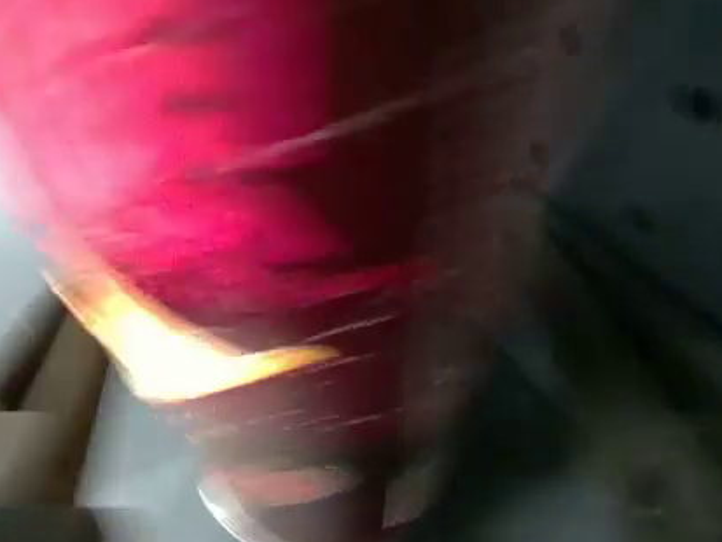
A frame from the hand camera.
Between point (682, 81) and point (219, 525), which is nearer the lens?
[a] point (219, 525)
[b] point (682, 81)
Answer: b
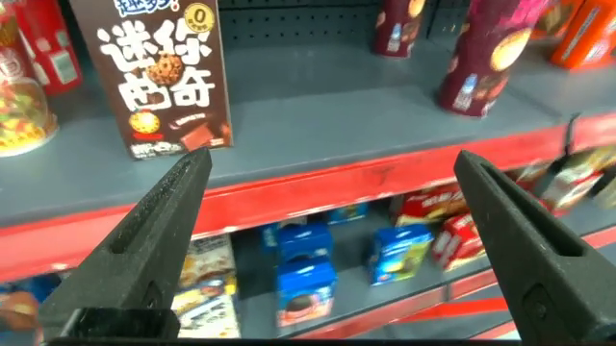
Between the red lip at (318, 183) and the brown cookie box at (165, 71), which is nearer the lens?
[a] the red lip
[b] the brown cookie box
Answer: b
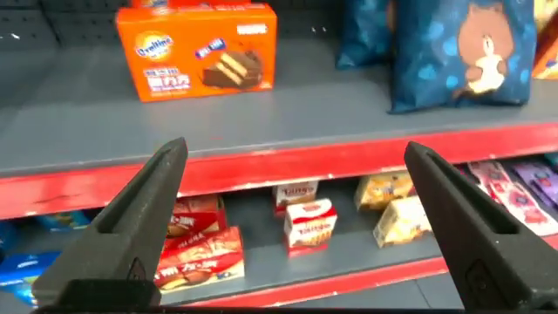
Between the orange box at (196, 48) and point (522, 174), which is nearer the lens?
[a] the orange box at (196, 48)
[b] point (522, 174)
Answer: a
